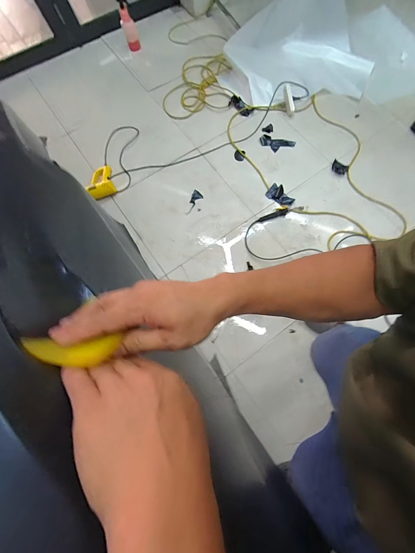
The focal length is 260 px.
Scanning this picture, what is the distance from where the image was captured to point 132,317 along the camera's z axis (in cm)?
24.1

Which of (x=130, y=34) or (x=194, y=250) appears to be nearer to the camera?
(x=194, y=250)

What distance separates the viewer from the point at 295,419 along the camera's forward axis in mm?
1160

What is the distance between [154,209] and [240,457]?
1347mm

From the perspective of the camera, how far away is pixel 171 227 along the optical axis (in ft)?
5.076

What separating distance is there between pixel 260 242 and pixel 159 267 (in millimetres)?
568

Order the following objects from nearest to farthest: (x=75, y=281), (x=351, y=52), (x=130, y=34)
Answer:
(x=75, y=281) → (x=351, y=52) → (x=130, y=34)

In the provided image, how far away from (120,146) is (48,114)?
0.608 metres

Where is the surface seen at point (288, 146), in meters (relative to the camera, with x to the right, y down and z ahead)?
(0.535, -0.846, 1.617)

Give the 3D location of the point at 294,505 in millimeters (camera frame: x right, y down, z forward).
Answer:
(203, 518, 577)

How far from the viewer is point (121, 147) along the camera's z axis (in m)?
1.724

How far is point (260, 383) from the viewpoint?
123.5 cm

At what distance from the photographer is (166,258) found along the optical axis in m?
1.470

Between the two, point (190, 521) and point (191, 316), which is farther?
point (191, 316)

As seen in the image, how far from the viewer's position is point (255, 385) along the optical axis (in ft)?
4.046

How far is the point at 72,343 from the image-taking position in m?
0.245

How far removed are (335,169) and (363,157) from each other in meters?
0.249

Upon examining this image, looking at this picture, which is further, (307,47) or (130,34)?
(130,34)

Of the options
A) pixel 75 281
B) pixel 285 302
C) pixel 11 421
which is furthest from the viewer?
pixel 75 281

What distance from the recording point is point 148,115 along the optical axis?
1.859 m

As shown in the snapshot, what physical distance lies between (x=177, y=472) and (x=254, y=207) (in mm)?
1486

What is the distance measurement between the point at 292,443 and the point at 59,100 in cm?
250.5

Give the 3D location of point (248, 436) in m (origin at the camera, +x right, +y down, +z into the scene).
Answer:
(0.111, 0.405, 0.658)
